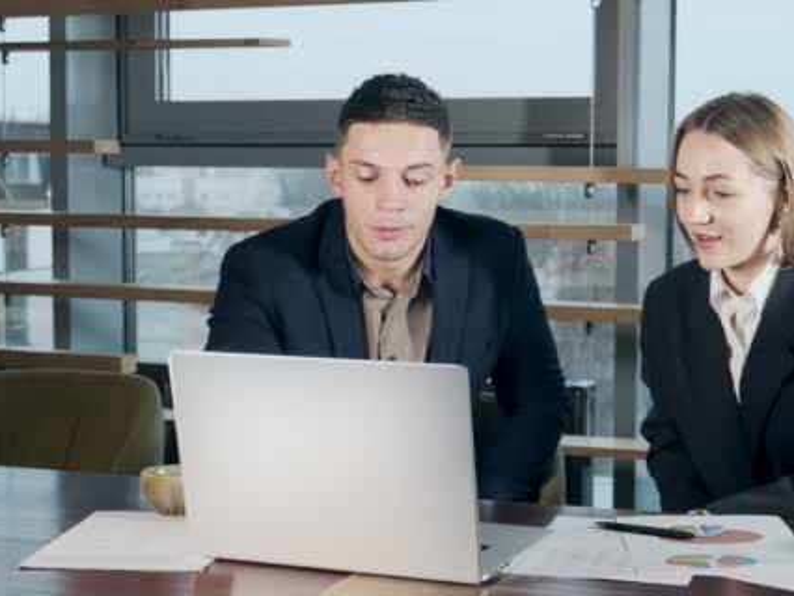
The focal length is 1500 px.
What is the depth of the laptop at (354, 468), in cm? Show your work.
Edges: (186, 513), (541, 531)
True span ~ 37.8 cm
Span in pixels = sqrt((541 - 186)**2 + (531 - 513)**2) = 355 px
Depth = focal length * true span / span in pixels = 1500 * 37.8 / 355 = 159.7 cm
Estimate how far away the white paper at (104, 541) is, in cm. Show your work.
Edges: (24, 558), (212, 562)
True span ~ 22.1 cm
Span in pixels = sqrt((212 - 24)**2 + (562 - 558)**2) = 188 px
Depth = focal length * true span / span in pixels = 1500 * 22.1 / 188 = 176.3 cm
